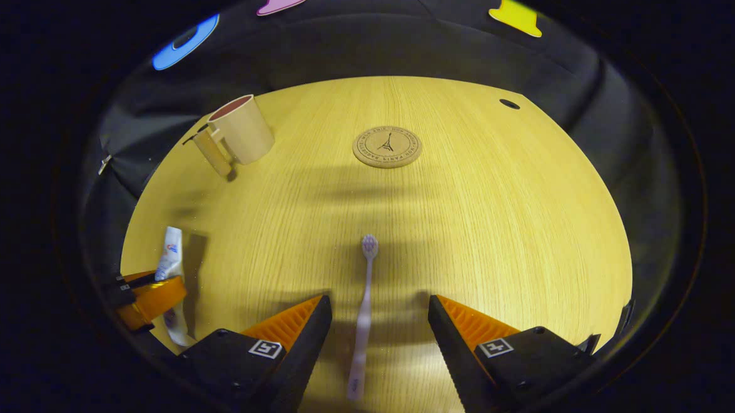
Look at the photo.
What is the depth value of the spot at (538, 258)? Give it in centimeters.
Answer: 15 centimeters, roughly.
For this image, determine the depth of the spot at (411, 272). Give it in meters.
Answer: Roughly 0.16 meters.
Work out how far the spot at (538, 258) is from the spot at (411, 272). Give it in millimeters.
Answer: I get 147 millimeters.
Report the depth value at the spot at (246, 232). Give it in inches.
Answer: I'd say 8 inches.
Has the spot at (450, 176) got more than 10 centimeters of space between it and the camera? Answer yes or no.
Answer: Yes.
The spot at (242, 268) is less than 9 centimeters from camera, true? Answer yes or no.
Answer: No.
